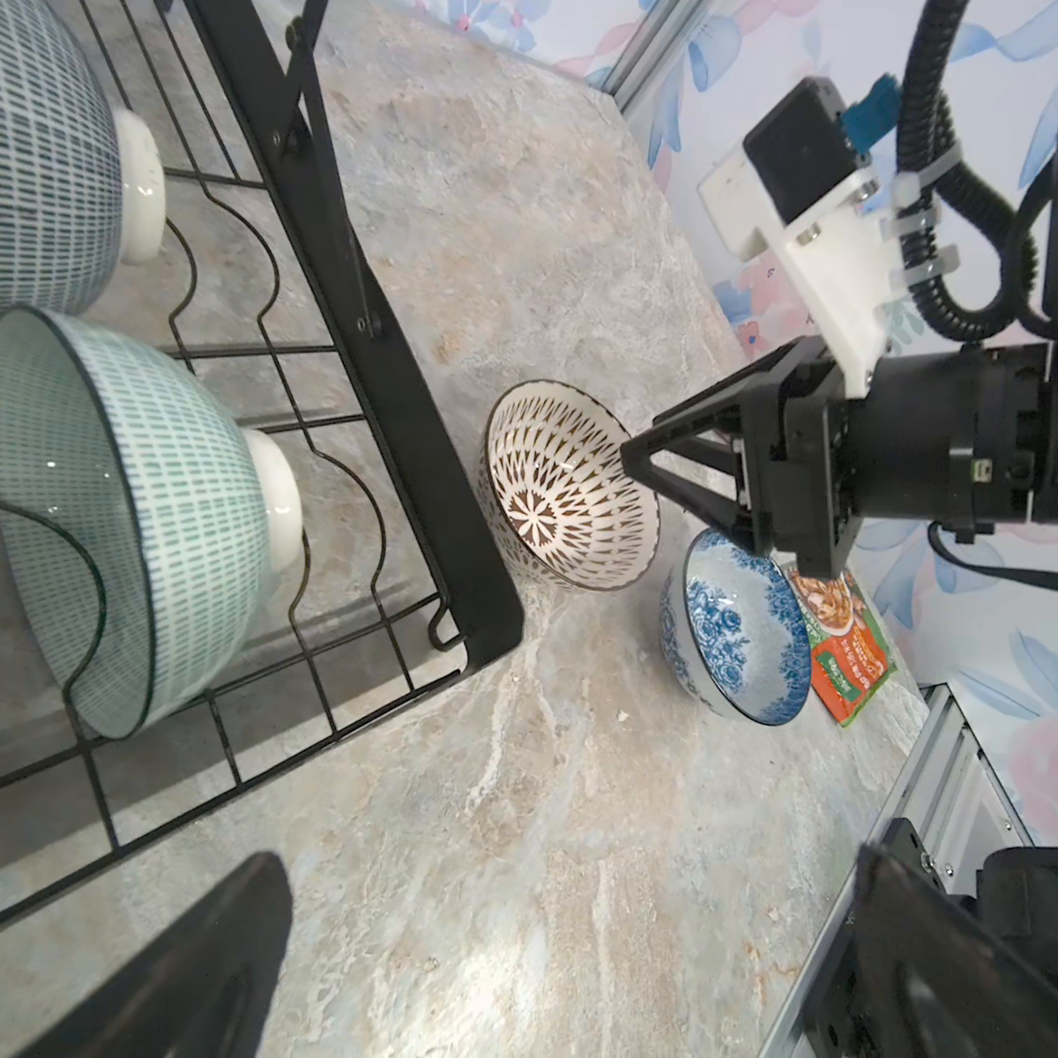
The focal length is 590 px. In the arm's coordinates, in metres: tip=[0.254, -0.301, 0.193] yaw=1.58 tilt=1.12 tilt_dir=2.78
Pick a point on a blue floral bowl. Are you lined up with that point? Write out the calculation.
Blue floral bowl: pixel (733, 629)
Where the gripper would land if lowered straight down: (293, 895)
Offset right in the image ≈ 0.250 m
Offset up in the image ≈ 0.151 m
Image right, in the arm's axes = (cos(yaw), sin(yaw)) = (cos(1.58), sin(1.58)) = (-0.009, 1.000)
Image up, in the arm's axes = (-sin(yaw), cos(yaw)) = (-1.000, -0.009)
Move = offset right · image right + offset up · image up = 0.250 · (-0.009, 1.000) + 0.151 · (-1.000, -0.009) = (-0.153, 0.249) m
New position = tip + move = (0.254, -0.301) + (-0.153, 0.249) = (0.101, -0.052) m
Distance to move = √((-0.153)² + 0.249²) = 0.292 m
Lined up (within 0.02 m)? 0.292 ≥ 0.02, so no
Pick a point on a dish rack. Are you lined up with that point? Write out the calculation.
Dish rack: pixel (356, 655)
Where the gripper would land if lowered straight down: (293, 895)
Offset right in the image ≈ 0.007 m
Offset up in the image ≈ 0.087 m
Image right, in the arm's axes = (cos(yaw), sin(yaw)) = (cos(1.58), sin(1.58)) = (-0.009, 1.000)
Image up, in the arm's axes = (-sin(yaw), cos(yaw)) = (-1.000, -0.009)
Move = offset right · image right + offset up · image up = 0.007 · (-0.009, 1.000) + 0.087 · (-1.000, -0.009) = (-0.087, 0.006) m
New position = tip + move = (0.254, -0.301) + (-0.087, 0.006) = (0.167, -0.295) m
Distance to move = √((-0.087)² + 0.006²) = 0.087 m
Lined up (within 0.02 m)? 0.087 ≥ 0.02, so no
